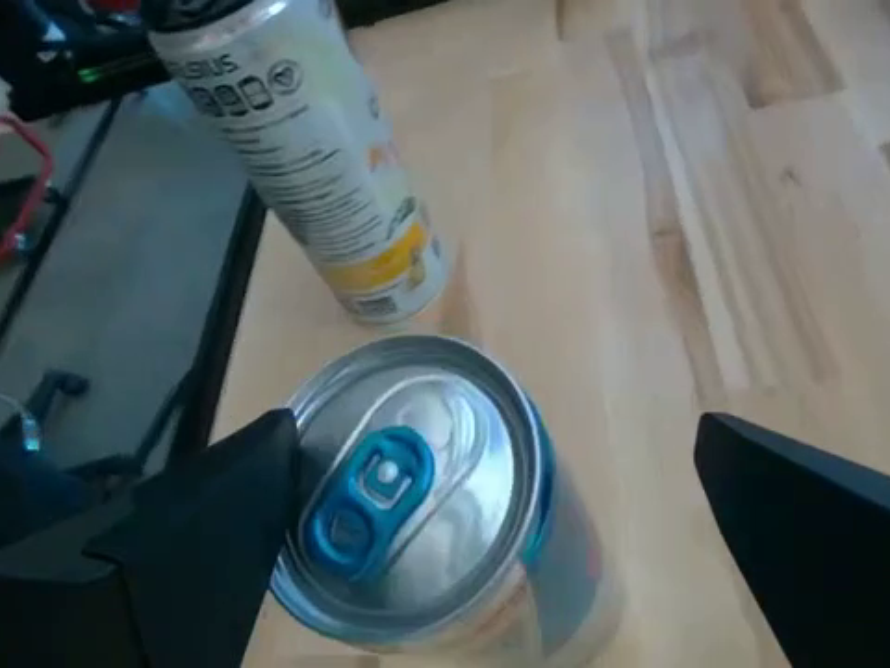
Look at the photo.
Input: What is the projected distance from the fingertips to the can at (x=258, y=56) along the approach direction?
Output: About 0.102 metres, forward only.
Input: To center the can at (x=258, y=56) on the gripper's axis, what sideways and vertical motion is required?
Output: Move the gripper 0.068 metres to the left and 0.071 metres up.
